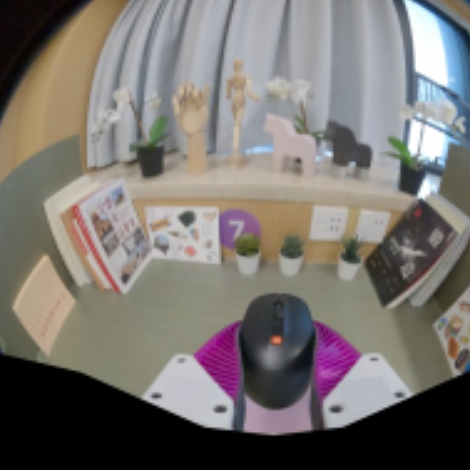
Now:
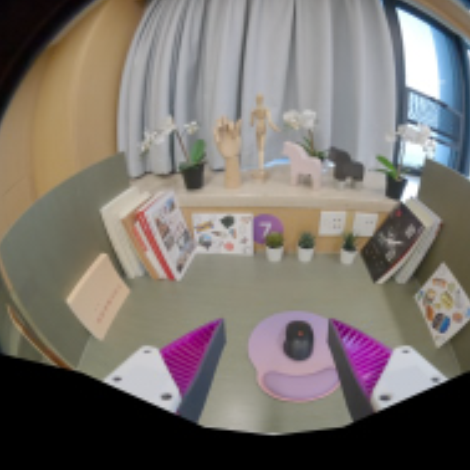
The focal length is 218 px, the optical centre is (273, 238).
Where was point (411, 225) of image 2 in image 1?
[437, 229]
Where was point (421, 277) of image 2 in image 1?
[444, 299]
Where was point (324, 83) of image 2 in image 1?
[321, 56]
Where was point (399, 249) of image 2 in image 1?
[420, 263]
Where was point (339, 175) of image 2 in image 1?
[339, 160]
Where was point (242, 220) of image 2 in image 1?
[205, 216]
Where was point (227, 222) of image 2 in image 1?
[187, 219]
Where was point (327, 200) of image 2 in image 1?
[322, 191]
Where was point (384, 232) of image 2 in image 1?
[397, 238]
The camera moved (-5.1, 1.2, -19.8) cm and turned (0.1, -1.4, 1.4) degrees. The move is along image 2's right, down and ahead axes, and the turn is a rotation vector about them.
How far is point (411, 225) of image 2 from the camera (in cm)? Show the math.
Same point in image 1: (437, 229)
Lens distortion: too large to triangulate
Depth: about 56.8 cm
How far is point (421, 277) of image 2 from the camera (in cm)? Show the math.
Same point in image 1: (444, 299)
Lens distortion: too large to triangulate
Depth: about 61.1 cm
